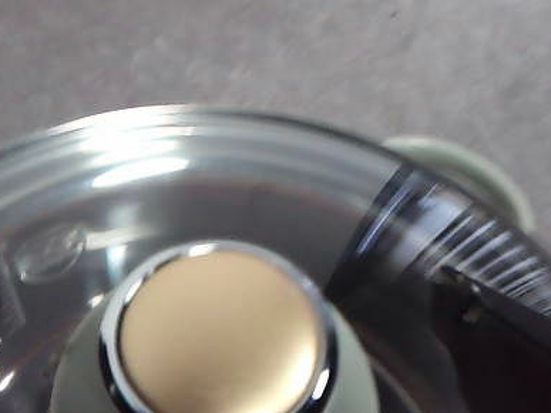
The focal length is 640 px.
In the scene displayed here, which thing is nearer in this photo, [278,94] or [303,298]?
[303,298]

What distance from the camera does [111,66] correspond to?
0.450 m

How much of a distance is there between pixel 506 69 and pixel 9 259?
1.330 feet

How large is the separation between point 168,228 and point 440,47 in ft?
1.154

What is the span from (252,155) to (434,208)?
63mm

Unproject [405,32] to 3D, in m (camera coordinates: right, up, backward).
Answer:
(0.102, 0.138, -0.512)

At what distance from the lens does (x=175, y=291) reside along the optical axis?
0.135 m

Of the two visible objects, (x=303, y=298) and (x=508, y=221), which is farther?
(x=508, y=221)

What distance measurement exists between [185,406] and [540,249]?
13.9cm

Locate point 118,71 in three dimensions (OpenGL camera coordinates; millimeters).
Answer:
(-111, 96, -448)

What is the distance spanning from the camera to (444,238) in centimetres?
21.4

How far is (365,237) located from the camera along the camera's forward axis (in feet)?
0.717

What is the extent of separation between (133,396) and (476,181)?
0.610ft

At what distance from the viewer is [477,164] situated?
0.269 m

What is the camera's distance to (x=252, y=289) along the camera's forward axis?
5.39 inches

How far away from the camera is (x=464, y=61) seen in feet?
1.625

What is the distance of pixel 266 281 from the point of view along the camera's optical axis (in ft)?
0.455

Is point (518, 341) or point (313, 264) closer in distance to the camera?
point (518, 341)

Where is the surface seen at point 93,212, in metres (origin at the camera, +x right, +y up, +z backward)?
(-0.061, -0.002, -0.213)

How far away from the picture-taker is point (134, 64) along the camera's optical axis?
0.454 m

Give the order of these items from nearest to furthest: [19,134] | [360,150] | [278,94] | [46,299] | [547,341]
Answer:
[547,341] → [46,299] → [360,150] → [19,134] → [278,94]

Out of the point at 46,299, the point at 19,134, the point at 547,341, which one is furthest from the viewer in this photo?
the point at 19,134

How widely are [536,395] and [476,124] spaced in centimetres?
37.1
